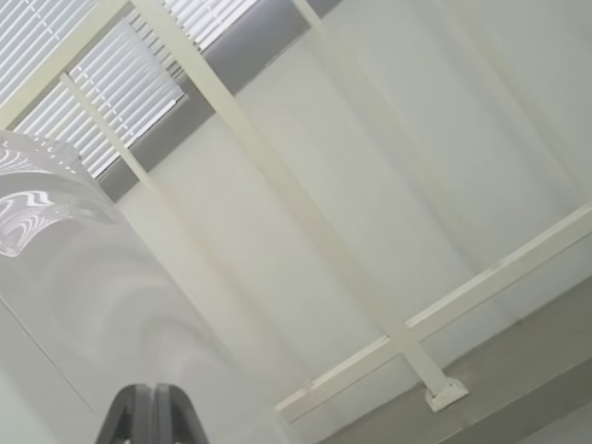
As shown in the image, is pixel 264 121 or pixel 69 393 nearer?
pixel 69 393

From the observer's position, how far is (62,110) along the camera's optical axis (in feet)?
4.104

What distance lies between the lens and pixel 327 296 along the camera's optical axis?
130.2 centimetres

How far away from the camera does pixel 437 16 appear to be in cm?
125.0

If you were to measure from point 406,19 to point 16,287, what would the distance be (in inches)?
40.84

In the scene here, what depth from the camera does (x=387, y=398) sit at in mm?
1323

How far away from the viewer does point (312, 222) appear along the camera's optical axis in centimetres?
121.7

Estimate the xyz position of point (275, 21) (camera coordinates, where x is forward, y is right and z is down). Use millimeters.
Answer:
(1253, -51, -373)

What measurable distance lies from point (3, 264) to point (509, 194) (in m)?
1.072

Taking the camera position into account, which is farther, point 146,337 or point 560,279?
point 560,279

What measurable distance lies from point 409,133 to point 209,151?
0.381 meters

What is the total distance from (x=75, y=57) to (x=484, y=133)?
77.8 cm

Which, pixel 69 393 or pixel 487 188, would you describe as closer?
pixel 69 393

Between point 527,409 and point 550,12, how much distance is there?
68.0cm

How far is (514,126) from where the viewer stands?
4.129ft

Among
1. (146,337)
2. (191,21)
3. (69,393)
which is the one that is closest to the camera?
(69,393)

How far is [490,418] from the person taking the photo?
1.109 meters

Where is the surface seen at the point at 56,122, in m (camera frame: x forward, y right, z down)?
(1.245, -0.502, -0.219)

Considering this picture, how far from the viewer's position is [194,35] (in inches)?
48.99

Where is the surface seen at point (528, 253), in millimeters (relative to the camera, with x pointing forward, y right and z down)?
(1232, 409, 67)

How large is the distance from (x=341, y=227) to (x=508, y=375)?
416 millimetres

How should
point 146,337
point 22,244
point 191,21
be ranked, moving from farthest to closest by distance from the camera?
1. point 191,21
2. point 146,337
3. point 22,244

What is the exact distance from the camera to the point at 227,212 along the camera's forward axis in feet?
4.225
